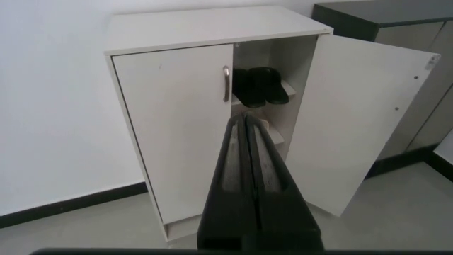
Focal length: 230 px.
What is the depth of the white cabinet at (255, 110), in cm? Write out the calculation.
True span ≈ 60.3 cm
Edge pixels: (129, 130), (420, 86)
Apparent span = √((420 - 129)² + (130 - 86)²) = 294 px
Depth = focal length × true span / apparent span = 230 × 60.3 / 294 = 47.2 cm
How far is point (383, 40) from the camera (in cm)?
57.1
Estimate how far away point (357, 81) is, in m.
0.521
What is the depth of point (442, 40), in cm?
65.4
